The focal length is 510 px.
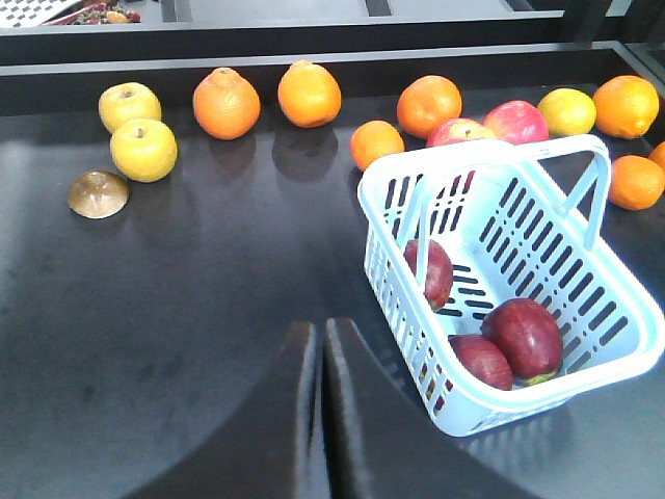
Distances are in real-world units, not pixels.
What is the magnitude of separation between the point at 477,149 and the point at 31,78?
23.65 inches

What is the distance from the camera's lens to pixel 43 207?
64.0 cm

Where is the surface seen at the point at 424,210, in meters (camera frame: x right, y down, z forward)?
(0.082, -0.013, 0.404)

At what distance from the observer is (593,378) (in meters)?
0.386

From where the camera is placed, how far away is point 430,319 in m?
0.407

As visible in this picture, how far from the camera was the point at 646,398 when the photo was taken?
20.91 inches

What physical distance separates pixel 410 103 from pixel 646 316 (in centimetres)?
42.2

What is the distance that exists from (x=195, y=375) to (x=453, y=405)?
0.248 meters

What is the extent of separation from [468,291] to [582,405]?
16.0 centimetres

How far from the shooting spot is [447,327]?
56.7 cm

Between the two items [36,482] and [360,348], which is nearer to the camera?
[360,348]

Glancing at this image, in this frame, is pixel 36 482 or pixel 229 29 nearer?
pixel 36 482

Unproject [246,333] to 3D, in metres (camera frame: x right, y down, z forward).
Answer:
(-0.078, 0.113, 0.548)

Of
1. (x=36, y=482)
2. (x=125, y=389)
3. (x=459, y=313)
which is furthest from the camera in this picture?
(x=459, y=313)

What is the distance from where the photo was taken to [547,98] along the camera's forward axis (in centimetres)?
76.0

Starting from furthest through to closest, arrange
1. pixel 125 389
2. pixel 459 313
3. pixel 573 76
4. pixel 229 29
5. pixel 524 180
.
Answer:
1. pixel 573 76
2. pixel 229 29
3. pixel 459 313
4. pixel 524 180
5. pixel 125 389

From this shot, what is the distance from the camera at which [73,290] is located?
1.855ft

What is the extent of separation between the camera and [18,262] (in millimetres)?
584

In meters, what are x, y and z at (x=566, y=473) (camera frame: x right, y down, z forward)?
(0.228, 0.227, 0.477)

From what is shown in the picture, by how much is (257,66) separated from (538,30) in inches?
20.53

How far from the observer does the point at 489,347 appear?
1.579 ft

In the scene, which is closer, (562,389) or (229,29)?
(562,389)

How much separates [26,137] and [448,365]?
2.125 feet
